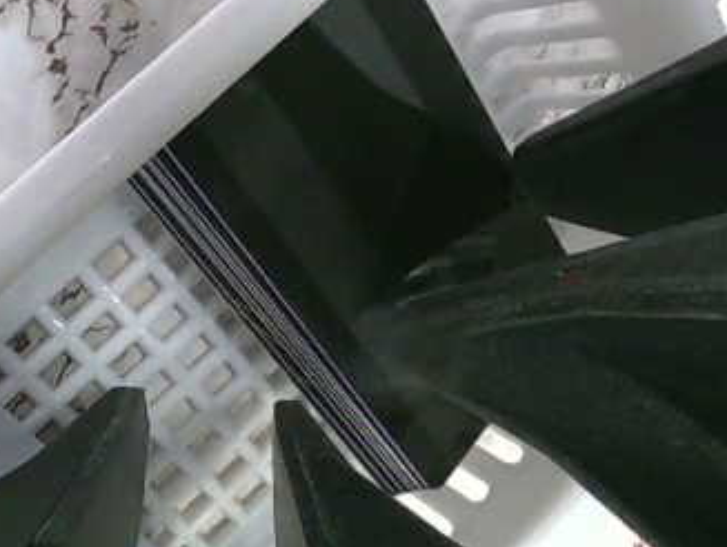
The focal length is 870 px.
Comparing the surface at (692, 345) with the surface at (276, 250), the nearer to the camera is the surface at (692, 345).
The camera sees the surface at (121, 405) at a depth of 5.2in.
Along the camera's viewing axis, the surface at (132, 110) is 3.8in out.
The surface at (105, 530) has a depth from the camera of 4.1in.
The depth at the surface at (281, 70) is 5.4in.
Measured from the camera, the surface at (645, 214) is 6.0in away.
